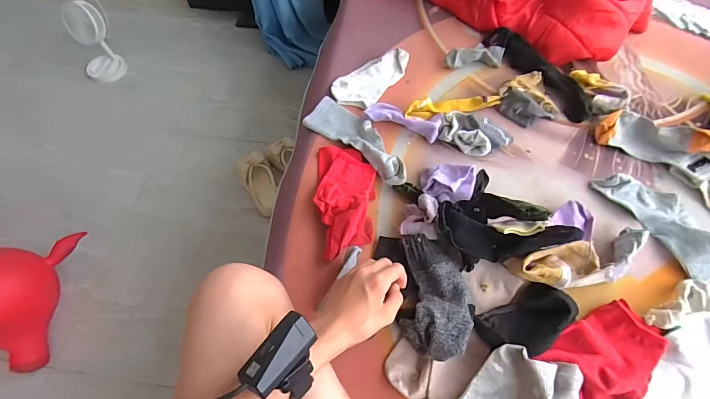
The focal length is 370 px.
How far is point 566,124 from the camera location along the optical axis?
27.12 inches

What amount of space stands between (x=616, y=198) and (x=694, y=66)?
41.7cm

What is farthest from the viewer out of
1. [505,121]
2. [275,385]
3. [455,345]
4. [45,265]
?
[45,265]

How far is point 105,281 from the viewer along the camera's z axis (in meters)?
1.060

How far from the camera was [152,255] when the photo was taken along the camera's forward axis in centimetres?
105.6

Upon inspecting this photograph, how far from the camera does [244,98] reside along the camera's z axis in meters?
1.412

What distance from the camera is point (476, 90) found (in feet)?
2.404

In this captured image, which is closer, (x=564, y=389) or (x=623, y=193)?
(x=564, y=389)

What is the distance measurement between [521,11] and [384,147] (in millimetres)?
416

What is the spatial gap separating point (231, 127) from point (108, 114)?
511mm

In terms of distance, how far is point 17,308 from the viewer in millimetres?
856

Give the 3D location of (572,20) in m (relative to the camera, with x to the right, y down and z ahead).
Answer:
(0.409, -0.335, 0.698)

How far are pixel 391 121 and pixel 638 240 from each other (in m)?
0.420

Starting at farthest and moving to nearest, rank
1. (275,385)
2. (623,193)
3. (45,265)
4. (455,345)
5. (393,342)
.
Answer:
(45,265), (623,193), (393,342), (455,345), (275,385)

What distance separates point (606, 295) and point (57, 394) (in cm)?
118.6

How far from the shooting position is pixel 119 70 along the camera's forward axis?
4.830 feet

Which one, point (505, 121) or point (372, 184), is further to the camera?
point (505, 121)

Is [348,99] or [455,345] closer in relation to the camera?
[455,345]

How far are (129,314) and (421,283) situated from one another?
35.40 inches

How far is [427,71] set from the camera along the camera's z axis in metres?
0.758

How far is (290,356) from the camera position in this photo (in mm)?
326

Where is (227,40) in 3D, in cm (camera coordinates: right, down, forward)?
(-55.0, -68.8, 160.9)

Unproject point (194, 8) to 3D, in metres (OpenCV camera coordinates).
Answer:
(-0.676, -0.807, 1.567)
